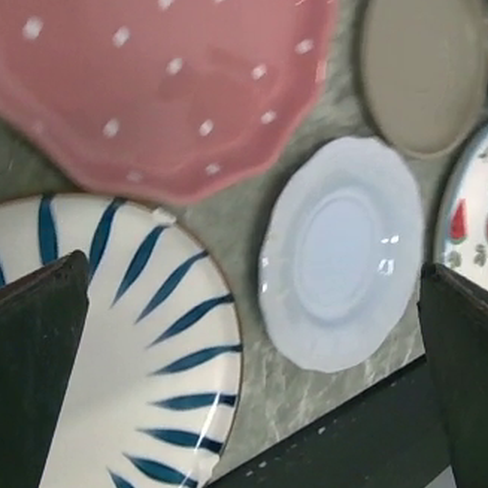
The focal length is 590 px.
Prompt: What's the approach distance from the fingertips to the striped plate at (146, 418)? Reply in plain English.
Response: I'd say 2.2 cm.

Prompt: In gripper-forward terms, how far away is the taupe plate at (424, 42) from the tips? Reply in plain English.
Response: The taupe plate at (424, 42): 26.6 cm.

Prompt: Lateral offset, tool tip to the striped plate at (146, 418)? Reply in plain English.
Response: About 6.0 cm to the left, I think.

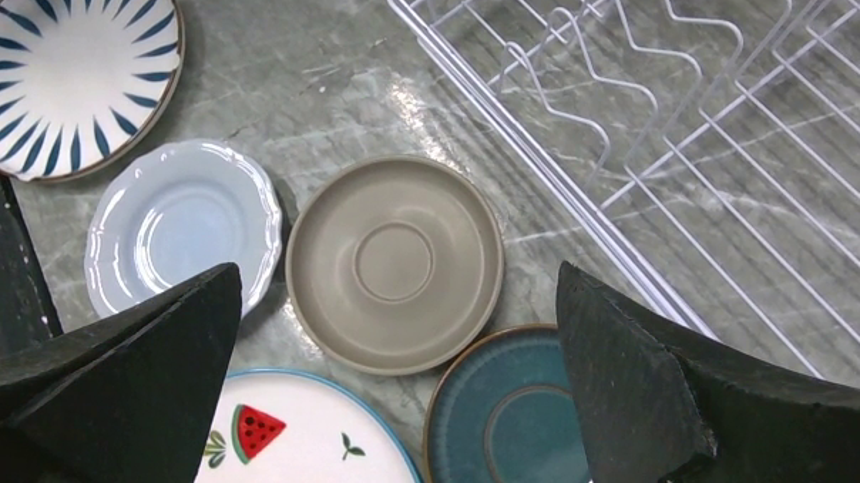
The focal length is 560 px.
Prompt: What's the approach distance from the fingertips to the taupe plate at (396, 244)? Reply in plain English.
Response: I'd say 14.2 cm.

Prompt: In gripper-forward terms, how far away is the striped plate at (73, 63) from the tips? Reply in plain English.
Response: The striped plate at (73, 63): 30.4 cm.

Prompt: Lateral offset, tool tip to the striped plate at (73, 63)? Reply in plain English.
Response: About 28.1 cm to the left, I think.

